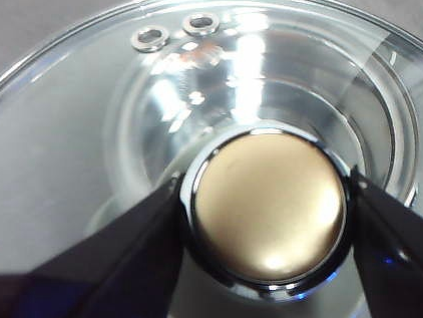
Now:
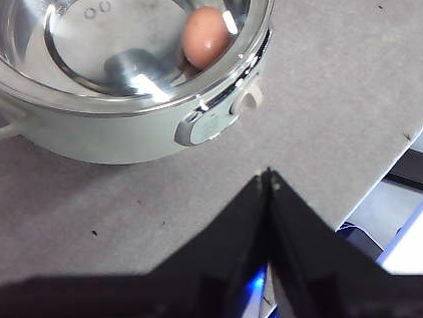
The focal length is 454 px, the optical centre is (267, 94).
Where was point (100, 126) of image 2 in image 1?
hidden
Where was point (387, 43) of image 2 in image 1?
out of view
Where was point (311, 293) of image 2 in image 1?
on the gripper
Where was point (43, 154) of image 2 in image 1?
hidden
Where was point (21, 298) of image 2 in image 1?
on the gripper
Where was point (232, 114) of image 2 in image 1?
hidden
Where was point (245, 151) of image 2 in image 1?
hidden
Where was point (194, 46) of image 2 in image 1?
hidden
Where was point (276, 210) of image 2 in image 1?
on the gripper
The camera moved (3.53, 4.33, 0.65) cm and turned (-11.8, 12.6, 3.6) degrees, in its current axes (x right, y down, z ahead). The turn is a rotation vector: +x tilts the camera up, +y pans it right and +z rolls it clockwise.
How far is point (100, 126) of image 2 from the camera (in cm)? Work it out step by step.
Match in image 1: hidden, so can't triangulate
Depth ≈ 30.6 cm
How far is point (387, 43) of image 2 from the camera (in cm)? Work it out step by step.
Match in image 1: out of view, so can't triangulate
Depth ≈ 53.3 cm
